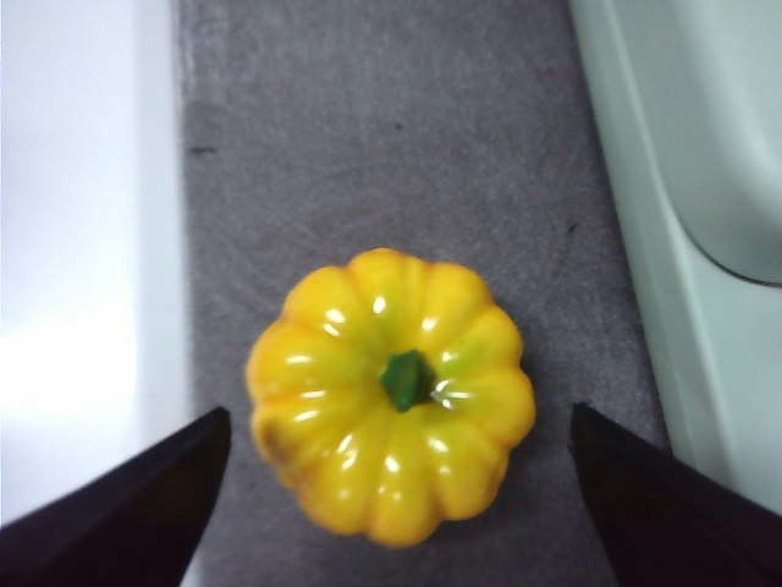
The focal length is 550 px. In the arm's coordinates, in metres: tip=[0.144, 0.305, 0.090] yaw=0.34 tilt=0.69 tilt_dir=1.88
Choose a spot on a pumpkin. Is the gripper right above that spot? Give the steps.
Pumpkin: pixel (391, 394)
Spot straight below the gripper: (401, 429)
Offset right in the picture ~ -0.002 m
Offset up in the picture ~ 0.008 m
Picture right, in the arm's axes = (cos(yaw), sin(yaw)) = (cos(0.34), sin(0.34)) = (0.943, 0.333)
Picture up, in the arm's axes = (-sin(yaw), cos(yaw)) = (-0.333, 0.943)
Move = offset right * picture right + offset up * picture up = -0.002 * (0.943, 0.333) + 0.008 * (-0.333, 0.943) = (-0.005, 0.007) m
Target = tip + move = (0.144, 0.305) + (-0.005, 0.007) = (0.139, 0.312) m
Length of the move = sqrt((-0.005)**2 + 0.007**2) = 0.009 m
Lined up (within 0.02 m)? 0.009 < 0.02, so yes
